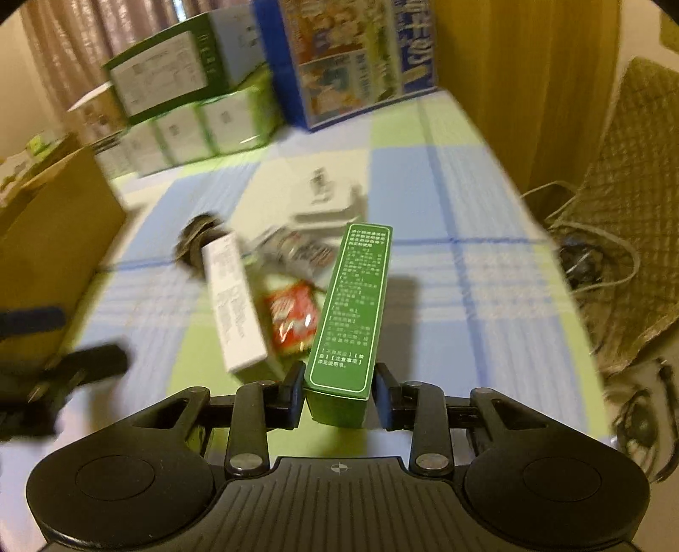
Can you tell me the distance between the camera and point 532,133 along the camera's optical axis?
575 mm

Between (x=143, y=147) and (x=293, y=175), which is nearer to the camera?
(x=293, y=175)

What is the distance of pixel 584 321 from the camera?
0.528 m

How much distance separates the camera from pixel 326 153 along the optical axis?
382mm

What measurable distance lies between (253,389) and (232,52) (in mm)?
457

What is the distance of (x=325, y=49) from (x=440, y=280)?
356 mm

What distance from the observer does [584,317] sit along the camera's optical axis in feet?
1.745

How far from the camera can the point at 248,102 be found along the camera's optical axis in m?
0.364

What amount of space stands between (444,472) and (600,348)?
2.217 feet

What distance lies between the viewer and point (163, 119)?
0.374 meters

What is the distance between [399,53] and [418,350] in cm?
47.0

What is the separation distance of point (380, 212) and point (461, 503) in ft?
0.903

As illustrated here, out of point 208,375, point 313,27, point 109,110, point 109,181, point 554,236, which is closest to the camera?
point 208,375

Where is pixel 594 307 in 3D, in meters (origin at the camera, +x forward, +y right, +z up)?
(0.536, 0.568, -0.029)

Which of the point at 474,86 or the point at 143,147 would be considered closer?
the point at 143,147

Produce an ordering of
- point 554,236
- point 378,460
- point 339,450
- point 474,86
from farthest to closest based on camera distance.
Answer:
point 554,236, point 474,86, point 339,450, point 378,460

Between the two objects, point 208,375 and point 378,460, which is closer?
point 378,460

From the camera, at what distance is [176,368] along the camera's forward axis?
0.734 ft

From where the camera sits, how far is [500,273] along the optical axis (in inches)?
9.15

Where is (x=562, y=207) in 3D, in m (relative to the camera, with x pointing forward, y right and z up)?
(0.657, 0.586, 0.225)

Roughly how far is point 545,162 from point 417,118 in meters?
0.465

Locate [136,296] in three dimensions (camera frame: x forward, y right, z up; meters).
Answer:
(0.281, -0.207, -0.003)

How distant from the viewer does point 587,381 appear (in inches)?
6.49
